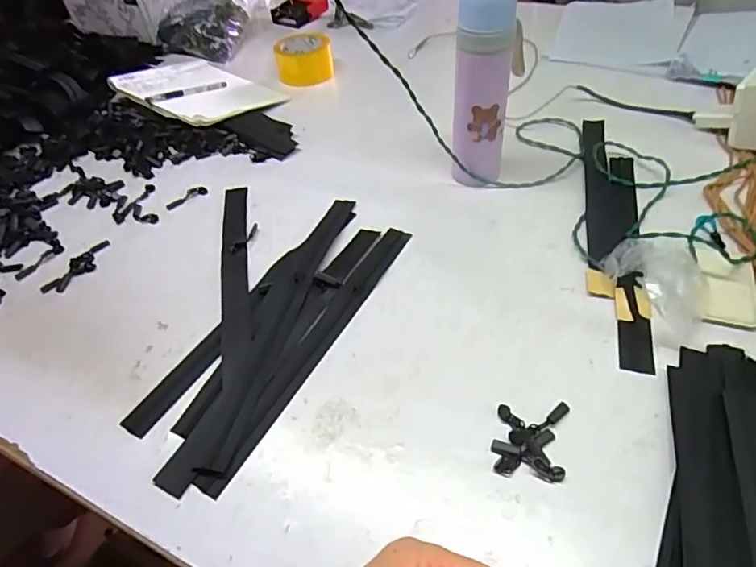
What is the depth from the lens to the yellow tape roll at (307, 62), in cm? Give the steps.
Edges: (274, 59), (333, 59)
Physical span across the view ~ 10.8 cm
Apparent span = 333 - 274 = 59 px
Focal length ~ 510 px
Depth = focal length * physical span / apparent span = 510 * 10.8 / 59 = 93.4 cm
